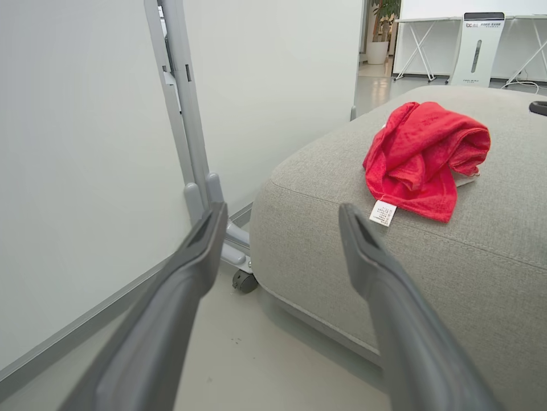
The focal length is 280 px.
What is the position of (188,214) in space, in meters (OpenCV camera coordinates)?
(-0.204, 0.022, 0.681)

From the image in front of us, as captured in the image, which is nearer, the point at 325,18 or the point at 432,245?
the point at 432,245

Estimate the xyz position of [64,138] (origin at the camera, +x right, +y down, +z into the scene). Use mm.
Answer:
(-327, -105, 428)

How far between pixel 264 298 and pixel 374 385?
269 mm

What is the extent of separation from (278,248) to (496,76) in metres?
3.463

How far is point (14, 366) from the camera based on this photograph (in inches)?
17.87

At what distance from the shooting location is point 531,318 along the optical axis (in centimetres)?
26.7

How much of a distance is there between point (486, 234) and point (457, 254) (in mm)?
38

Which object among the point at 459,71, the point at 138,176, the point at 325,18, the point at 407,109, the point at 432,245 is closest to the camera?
the point at 432,245

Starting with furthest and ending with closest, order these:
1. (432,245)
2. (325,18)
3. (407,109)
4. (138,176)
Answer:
(325,18) → (138,176) → (407,109) → (432,245)

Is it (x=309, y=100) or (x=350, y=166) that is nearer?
(x=350, y=166)

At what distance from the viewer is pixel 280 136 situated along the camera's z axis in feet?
2.925

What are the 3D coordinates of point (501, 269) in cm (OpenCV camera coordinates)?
(23.6, 6.6, 28.2)

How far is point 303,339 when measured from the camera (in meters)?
0.549

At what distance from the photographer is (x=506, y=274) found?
0.279 meters

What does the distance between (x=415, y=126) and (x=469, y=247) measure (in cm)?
16.3

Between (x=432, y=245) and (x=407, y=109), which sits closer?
(x=432, y=245)

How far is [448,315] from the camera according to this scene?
313mm

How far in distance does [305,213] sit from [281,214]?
4.4 cm

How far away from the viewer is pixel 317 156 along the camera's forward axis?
1.561 feet

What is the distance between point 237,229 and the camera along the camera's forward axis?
0.758m

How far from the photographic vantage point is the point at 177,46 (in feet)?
1.766

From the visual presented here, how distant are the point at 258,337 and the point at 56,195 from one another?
437 millimetres
